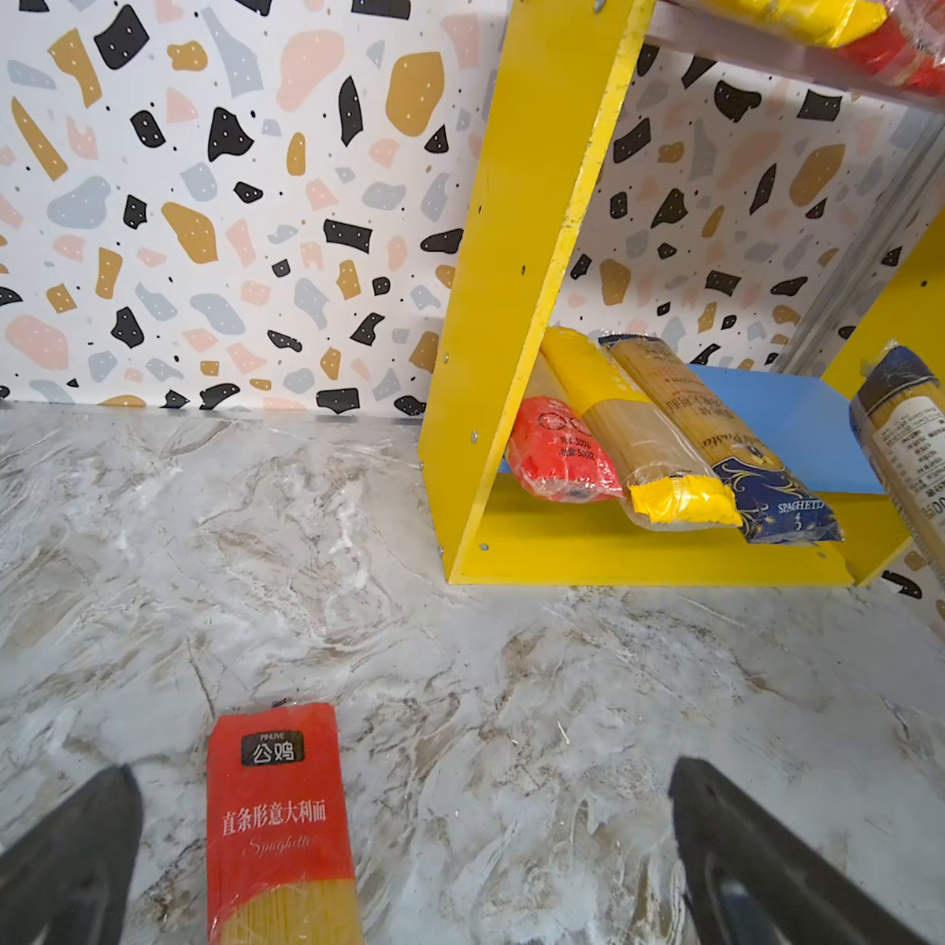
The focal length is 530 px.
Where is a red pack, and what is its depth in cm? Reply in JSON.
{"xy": [279, 838], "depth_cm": 31.0}
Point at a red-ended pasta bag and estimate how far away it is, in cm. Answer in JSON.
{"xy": [557, 461], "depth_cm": 37.1}
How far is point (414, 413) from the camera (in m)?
0.74
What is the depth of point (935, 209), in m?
0.65
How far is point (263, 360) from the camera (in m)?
0.65
